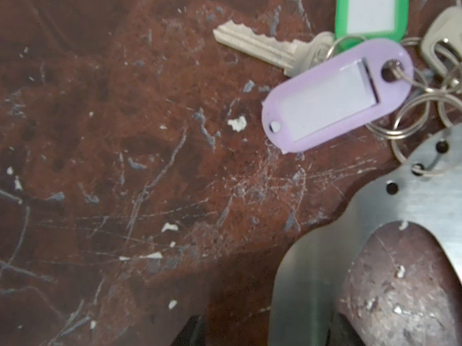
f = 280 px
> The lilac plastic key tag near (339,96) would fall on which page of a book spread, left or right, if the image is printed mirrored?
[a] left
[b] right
[a]
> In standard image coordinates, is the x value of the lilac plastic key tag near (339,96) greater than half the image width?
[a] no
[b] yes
[b]
